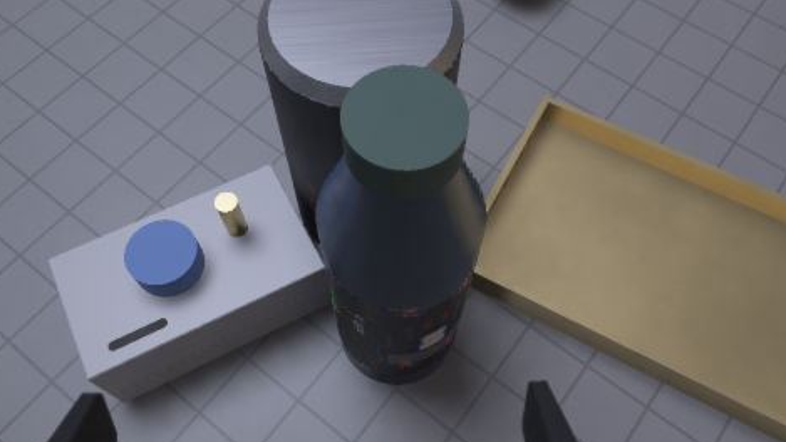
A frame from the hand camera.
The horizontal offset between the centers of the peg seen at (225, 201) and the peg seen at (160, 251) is 30 mm.
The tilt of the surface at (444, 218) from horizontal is 68°.
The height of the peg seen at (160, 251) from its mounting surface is 12 mm.
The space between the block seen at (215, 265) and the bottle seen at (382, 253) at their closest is 6 mm.
